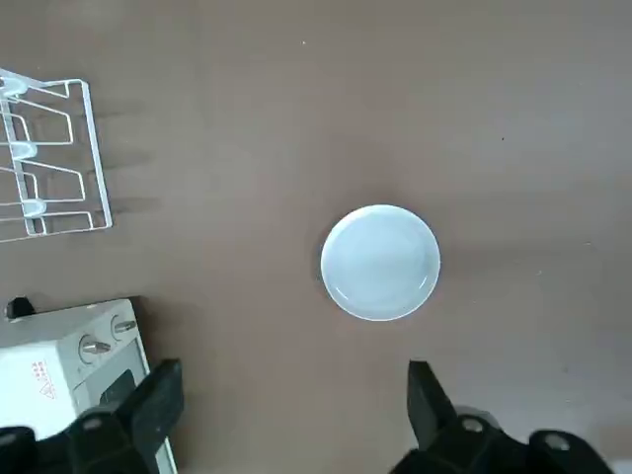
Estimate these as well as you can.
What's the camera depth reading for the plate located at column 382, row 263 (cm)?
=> Depth: 61.4 cm.
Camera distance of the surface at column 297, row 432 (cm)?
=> Maybe 66.5 cm.
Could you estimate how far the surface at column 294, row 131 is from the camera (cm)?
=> That's 59.4 cm.
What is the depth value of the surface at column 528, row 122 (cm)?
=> The surface at column 528, row 122 sits about 58.3 cm away.
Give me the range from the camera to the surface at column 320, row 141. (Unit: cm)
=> 59.5 cm or so.
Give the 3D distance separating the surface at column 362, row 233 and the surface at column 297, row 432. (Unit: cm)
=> 36.5 cm or so.
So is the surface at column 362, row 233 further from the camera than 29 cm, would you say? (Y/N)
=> Y
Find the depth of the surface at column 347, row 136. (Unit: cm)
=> Somewhere near 59.3 cm.
